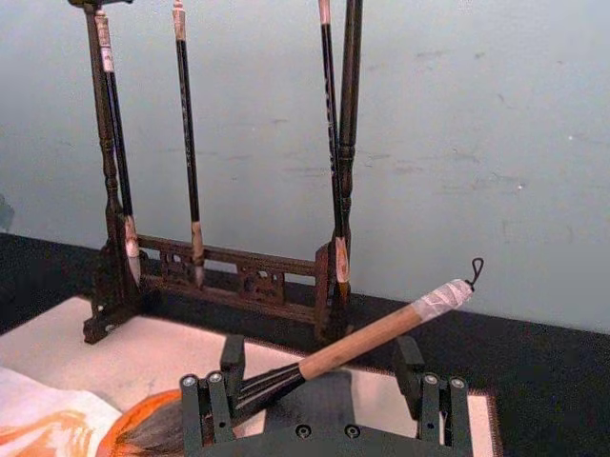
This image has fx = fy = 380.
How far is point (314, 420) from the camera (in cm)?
24.5
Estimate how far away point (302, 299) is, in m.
0.486
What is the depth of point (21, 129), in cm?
65.6
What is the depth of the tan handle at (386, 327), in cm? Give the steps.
True span ≈ 11.5 cm
Endpoints: (300, 371), (469, 286)
Apparent span = √((469 - 300)² + (371 - 286)²) = 189 px
Depth = focal length × true span / apparent span = 380 × 11.5 / 189 = 23.1 cm
